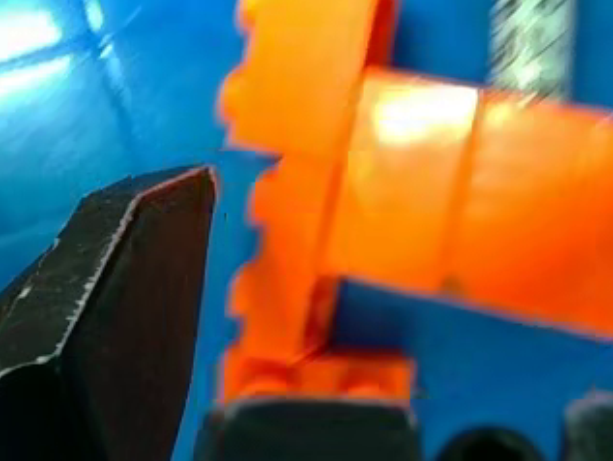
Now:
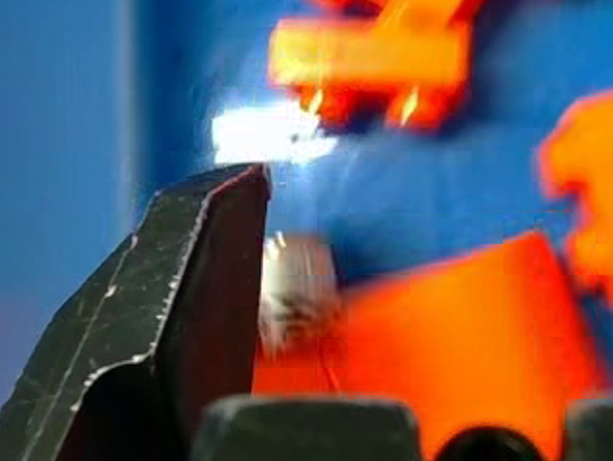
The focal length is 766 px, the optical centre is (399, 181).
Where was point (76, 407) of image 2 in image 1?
on the gripper
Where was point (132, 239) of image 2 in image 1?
on the gripper
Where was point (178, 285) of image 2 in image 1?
on the gripper
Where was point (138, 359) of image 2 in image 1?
on the gripper
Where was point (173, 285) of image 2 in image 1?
on the gripper
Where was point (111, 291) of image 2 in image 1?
on the gripper
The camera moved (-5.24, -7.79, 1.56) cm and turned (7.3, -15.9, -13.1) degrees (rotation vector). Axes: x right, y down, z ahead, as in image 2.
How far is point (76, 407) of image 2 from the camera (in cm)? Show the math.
In image 1: it moves with the camera, so can't triangulate
Depth by eye ≈ 6.1 cm
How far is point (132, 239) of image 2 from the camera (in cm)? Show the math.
In image 1: it moves with the camera, so can't triangulate
Depth by eye ≈ 7.7 cm
